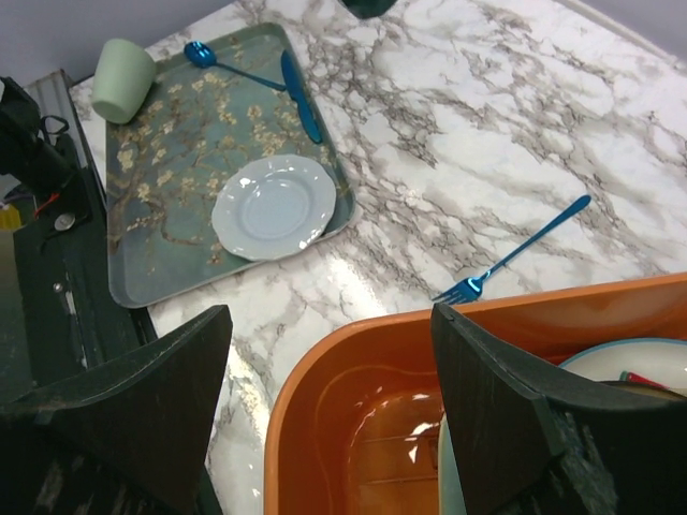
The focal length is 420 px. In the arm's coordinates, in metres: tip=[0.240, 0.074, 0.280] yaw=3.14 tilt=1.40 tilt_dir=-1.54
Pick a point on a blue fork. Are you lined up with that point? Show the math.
Blue fork: at (468, 290)
Spot straight below the gripper: (386, 425)
Gap right in the picture ≈ 0.089 m
Gap up in the picture ≈ 0.128 m
Picture right, in the arm's axes = (cos(yaw), sin(yaw)) = (cos(3.14), sin(3.14)) = (-1.000, 0.002)
Picture up, in the arm's axes = (-sin(yaw), cos(yaw)) = (-0.002, -1.000)
Move = gap right · picture right + gap up · picture up = 0.089 · (-1.000, 0.002) + 0.128 · (-0.002, -1.000) = (-0.089, -0.128) m
New position = tip + move = (0.240, 0.074) + (-0.089, -0.128) = (0.151, -0.054) m
Distance to move = √((-0.089)² + (-0.128)²) = 0.156 m
Lined up (within 0.02 m)? 0.156 ≥ 0.02, so no
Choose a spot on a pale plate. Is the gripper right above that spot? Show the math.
Pale plate: at (273, 209)
Spot straight below the gripper: (386, 425)
Gap right in the picture ≈ -0.121 m
Gap up in the picture ≈ 0.248 m
Picture right, in the arm's axes = (cos(yaw), sin(yaw)) = (cos(3.14), sin(3.14)) = (-1.000, 0.002)
Picture up, in the arm's axes = (-sin(yaw), cos(yaw)) = (-0.002, -1.000)
Move = gap right · picture right + gap up · picture up = -0.121 · (-1.000, 0.002) + 0.248 · (-0.002, -1.000) = (0.121, -0.248) m
New position = tip + move = (0.240, 0.074) + (0.121, -0.248) = (0.361, -0.174) m
Distance to move = √(0.121² + (-0.248)²) = 0.276 m
Lined up (within 0.02 m)? 0.276 ≥ 0.02, so no
